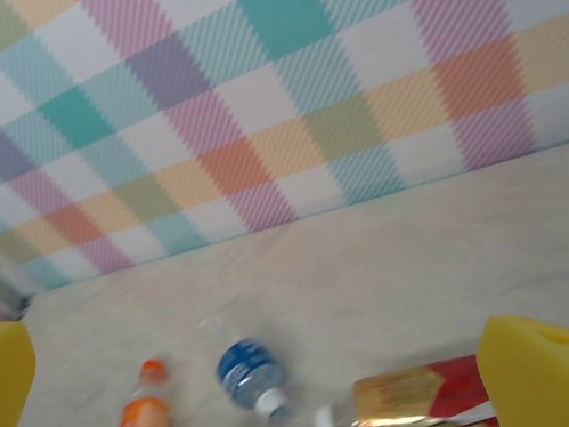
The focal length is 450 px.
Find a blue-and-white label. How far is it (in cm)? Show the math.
Location: (248, 354)
Edges: (220, 382), (263, 345)
Apparent span = sqrt((263 - 220)^2 + (382 - 345)^2) = 57 px
True span: about 6.2 cm
Depth = focal length * true span / apparent span = 450 * 6.2 / 57 = 48.9 cm
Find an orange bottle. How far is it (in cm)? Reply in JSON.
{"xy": [144, 425], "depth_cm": 51.1}
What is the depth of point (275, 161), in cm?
66.5
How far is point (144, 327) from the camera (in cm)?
71.3
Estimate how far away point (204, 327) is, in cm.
64.7
